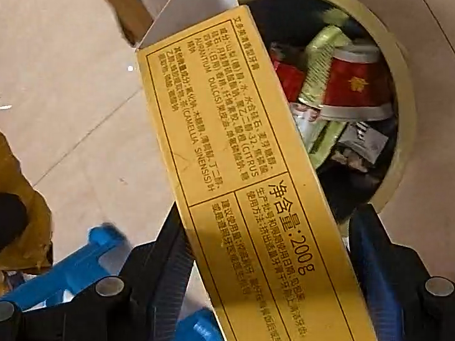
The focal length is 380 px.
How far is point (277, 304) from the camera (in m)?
0.099
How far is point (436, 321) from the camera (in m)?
0.066
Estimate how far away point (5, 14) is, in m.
0.993
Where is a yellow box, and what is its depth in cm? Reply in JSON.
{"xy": [271, 257], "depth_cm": 10.3}
